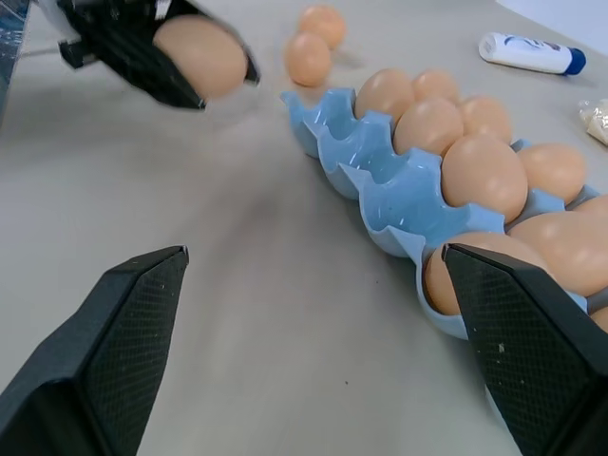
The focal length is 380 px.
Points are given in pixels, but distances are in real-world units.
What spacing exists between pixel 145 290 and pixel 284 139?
207mm

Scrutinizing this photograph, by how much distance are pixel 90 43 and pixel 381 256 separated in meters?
0.192

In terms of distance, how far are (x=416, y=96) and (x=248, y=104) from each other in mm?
126

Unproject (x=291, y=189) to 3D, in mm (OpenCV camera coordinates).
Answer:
(-5, -22, 228)

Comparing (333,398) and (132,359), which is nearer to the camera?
(132,359)

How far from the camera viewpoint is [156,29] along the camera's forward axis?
0.225 meters

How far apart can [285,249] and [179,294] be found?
0.101 meters

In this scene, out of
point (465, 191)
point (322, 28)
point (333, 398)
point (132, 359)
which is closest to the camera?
point (132, 359)

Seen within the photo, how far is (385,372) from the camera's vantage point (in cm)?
15.3

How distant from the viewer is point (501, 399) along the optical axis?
0.251ft

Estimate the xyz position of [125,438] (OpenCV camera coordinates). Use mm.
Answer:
(-30, 37, 65)

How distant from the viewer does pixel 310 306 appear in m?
0.170

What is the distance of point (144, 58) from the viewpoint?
185mm

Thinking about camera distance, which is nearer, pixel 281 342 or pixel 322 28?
pixel 281 342

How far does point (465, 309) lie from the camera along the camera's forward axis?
0.094 metres

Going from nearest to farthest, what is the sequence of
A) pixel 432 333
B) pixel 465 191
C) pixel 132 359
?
pixel 132 359 → pixel 432 333 → pixel 465 191

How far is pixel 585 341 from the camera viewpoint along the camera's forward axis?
0.196ft

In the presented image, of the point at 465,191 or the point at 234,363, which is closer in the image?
the point at 234,363

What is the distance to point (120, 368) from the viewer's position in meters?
0.063

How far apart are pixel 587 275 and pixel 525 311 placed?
12.6 cm

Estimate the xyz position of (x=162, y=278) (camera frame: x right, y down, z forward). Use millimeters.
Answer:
(-30, 12, 84)

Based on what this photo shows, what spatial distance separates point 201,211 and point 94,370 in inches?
5.96

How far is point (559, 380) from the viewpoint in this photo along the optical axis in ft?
0.201
